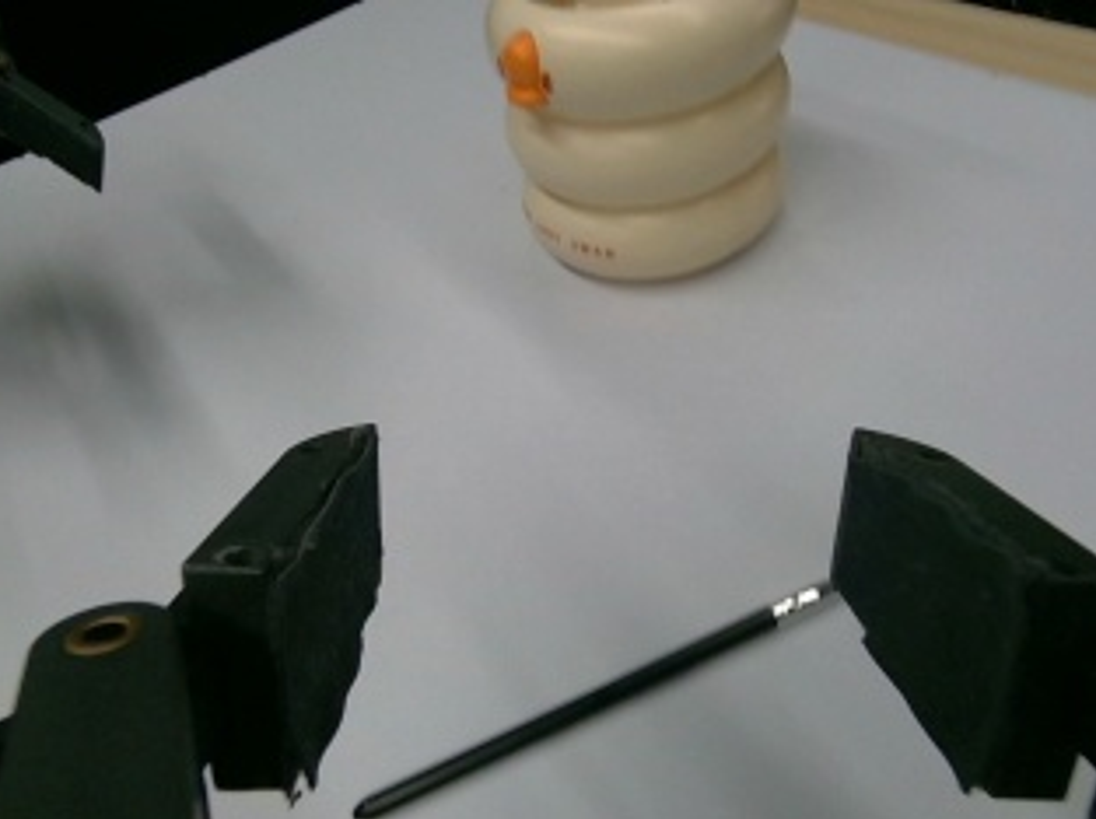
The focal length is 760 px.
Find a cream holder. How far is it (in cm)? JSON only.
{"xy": [646, 78], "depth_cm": 22.4}
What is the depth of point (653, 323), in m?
0.275
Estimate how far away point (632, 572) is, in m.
0.213
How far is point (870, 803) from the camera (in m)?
0.166
